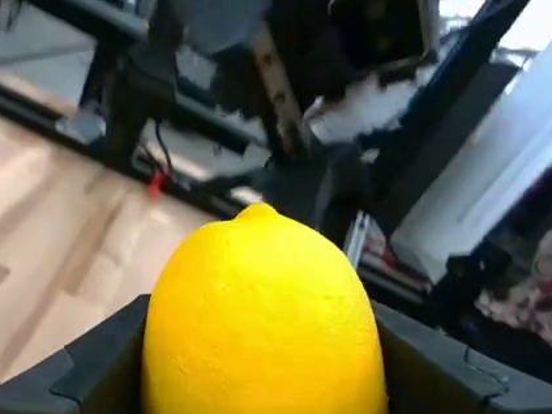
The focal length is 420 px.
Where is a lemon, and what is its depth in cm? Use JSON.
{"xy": [266, 397], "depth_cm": 6.9}
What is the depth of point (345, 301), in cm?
7.7
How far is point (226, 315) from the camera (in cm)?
7.3
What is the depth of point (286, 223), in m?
0.089
